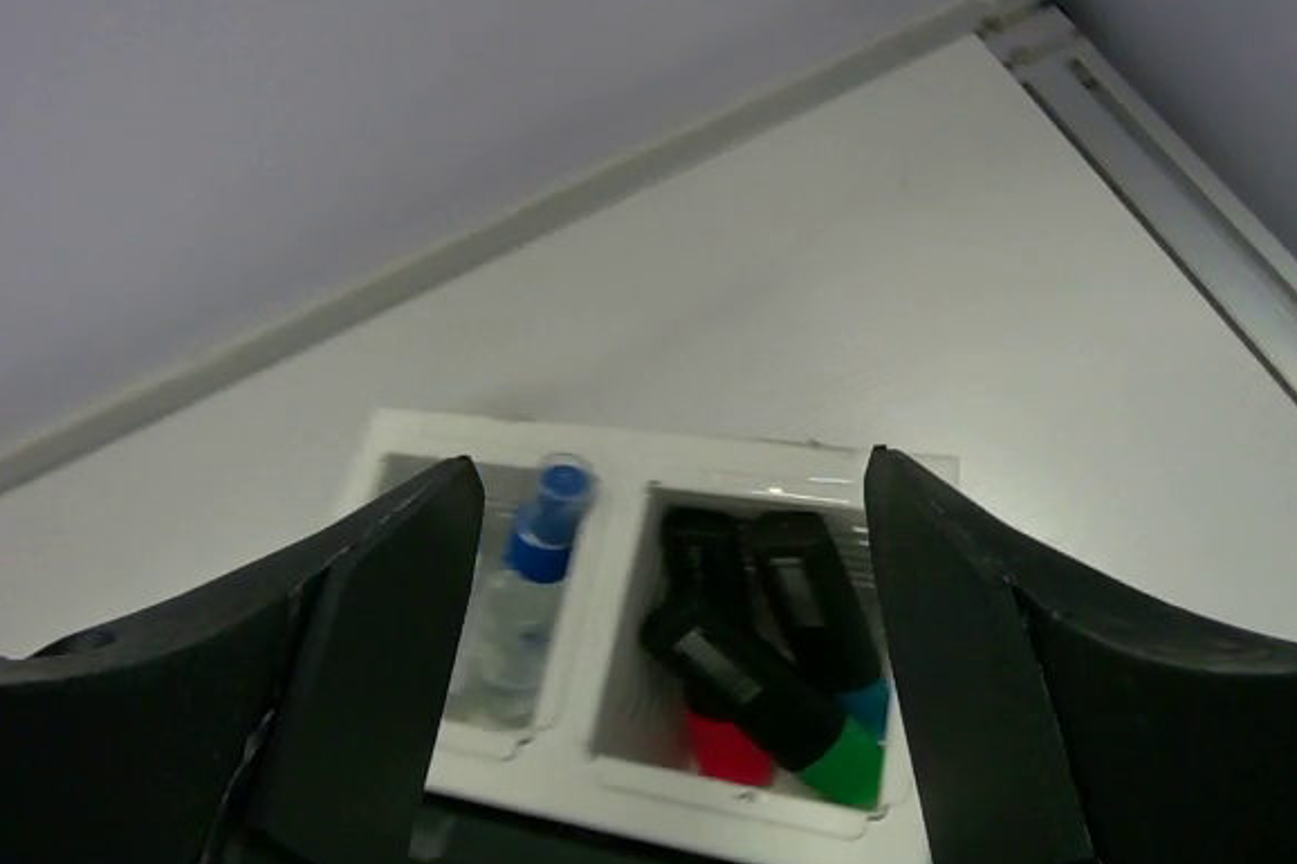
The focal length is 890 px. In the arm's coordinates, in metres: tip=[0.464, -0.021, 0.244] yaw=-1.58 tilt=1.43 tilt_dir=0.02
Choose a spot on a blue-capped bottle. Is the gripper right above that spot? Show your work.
Blue-capped bottle: pixel (532, 571)
Going straight down, the gripper lands at: (792, 652)
Offset right in the image ≈ -0.074 m
Offset up in the image ≈ 0.024 m
Image right, in the arm's axes = (cos(yaw), sin(yaw)) = (cos(-1.58), sin(-1.58)) = (-0.009, -1.000)
Image up, in the arm's axes = (-sin(yaw), cos(yaw)) = (1.000, -0.009)
Move = offset right * image right + offset up * image up = -0.074 * (-0.009, -1.000) + 0.024 * (1.000, -0.009) = (0.025, 0.074) m
New position = tip + move = (0.464, -0.021) + (0.025, 0.074) = (0.489, 0.053) m
Length of the move = sqrt(0.025^2 + 0.074^2) = 0.078 m
Lined up (within 0.02 m)? 0.078 >= 0.02, so no
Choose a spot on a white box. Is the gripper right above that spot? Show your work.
White box: pixel (620, 806)
Going straight down, the gripper lands at: (792, 652)
Offset right in the image ≈ -0.040 m
Offset up in the image ≈ -0.042 m
Image right, in the arm's axes = (cos(yaw), sin(yaw)) = (cos(-1.58), sin(-1.58)) = (-0.009, -1.000)
Image up, in the arm's axes = (-sin(yaw), cos(yaw)) = (1.000, -0.009)
Move = offset right * image right + offset up * image up = -0.040 * (-0.009, -1.000) + (-0.042) * (1.000, -0.009) = (-0.042, 0.040) m
New position = tip + move = (0.464, -0.021) + (-0.042, 0.040) = (0.422, 0.019) m
Length of the move = sqrt((-0.042)^2 + 0.040^2) = 0.058 m
Lined up (within 0.02 m)? 0.058 >= 0.02, so no
